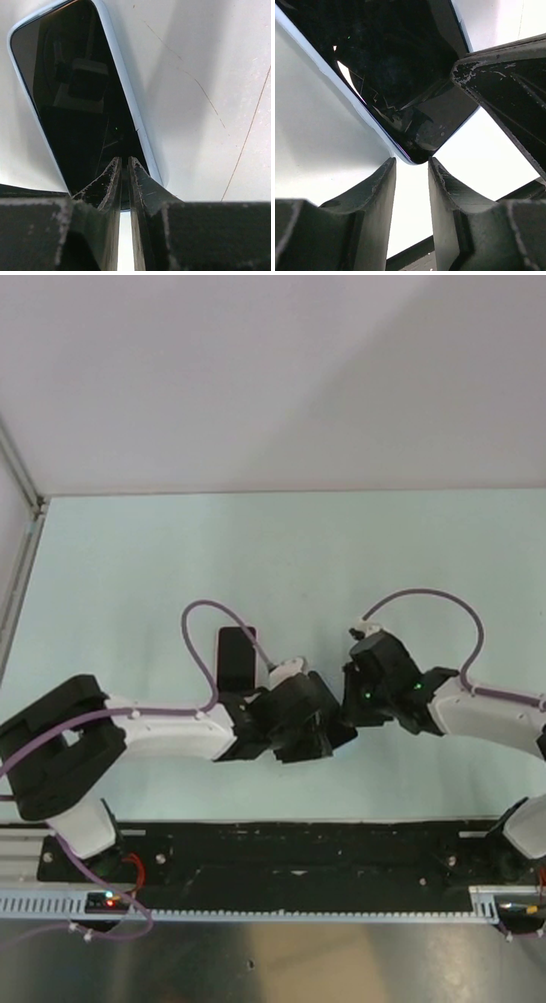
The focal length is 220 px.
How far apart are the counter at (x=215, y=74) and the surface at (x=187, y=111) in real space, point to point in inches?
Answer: roughly 1.1 inches
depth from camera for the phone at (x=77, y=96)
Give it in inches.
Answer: roughly 6.0 inches
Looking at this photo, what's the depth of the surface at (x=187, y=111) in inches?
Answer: roughly 5.5 inches
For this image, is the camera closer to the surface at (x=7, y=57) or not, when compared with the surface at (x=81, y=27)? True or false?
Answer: false
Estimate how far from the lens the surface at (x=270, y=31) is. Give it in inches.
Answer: roughly 4.5 inches
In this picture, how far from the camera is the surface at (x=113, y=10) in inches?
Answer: roughly 5.3 inches
